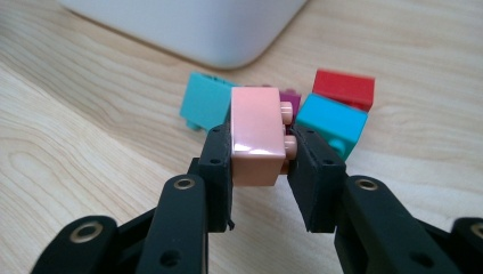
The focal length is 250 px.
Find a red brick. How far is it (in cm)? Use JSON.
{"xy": [344, 87], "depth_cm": 13.4}
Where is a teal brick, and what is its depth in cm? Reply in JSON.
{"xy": [205, 102], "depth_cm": 14.7}
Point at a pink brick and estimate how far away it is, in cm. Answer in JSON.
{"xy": [258, 134], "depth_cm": 9.0}
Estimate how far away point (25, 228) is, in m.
0.140
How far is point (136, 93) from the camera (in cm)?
18.8
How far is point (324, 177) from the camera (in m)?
0.074
